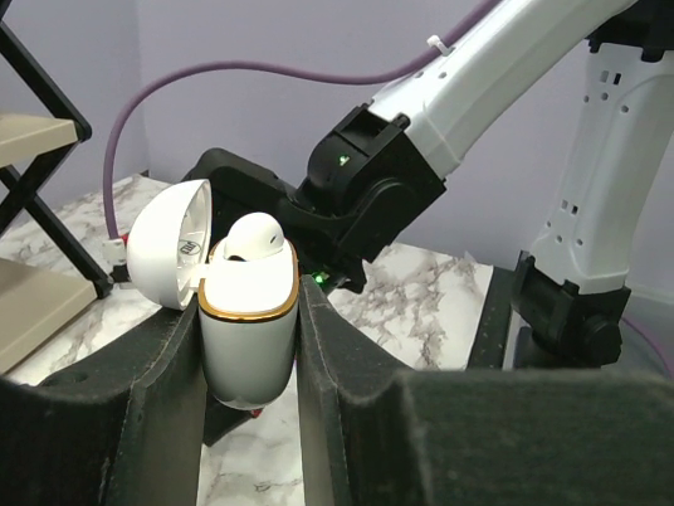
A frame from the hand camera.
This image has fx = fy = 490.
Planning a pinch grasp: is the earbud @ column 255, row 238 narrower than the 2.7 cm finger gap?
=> yep
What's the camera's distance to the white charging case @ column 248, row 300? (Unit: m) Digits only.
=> 0.106
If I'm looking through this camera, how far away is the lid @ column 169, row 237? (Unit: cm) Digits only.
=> 10.3
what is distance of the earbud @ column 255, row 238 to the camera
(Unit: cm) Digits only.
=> 12.9
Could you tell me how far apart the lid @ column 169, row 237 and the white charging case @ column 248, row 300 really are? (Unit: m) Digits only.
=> 0.021
